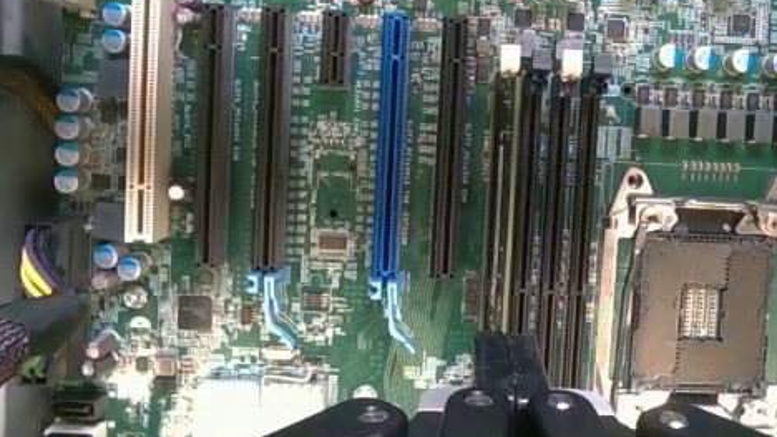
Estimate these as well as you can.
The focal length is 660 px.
Set the gripper width for the square processor socket at pixel [696, 304]: how wide is it?
Answer: 4.9 cm
